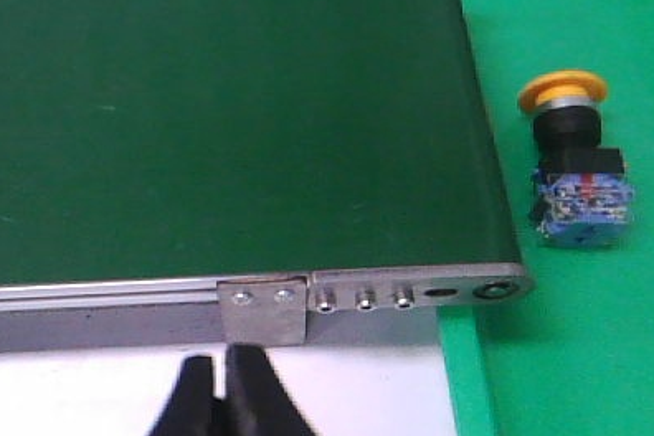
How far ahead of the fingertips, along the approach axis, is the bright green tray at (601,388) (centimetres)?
17.8 cm ahead.

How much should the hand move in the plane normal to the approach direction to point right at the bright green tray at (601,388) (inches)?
Move 6.0 in to the right and 4.6 in down.

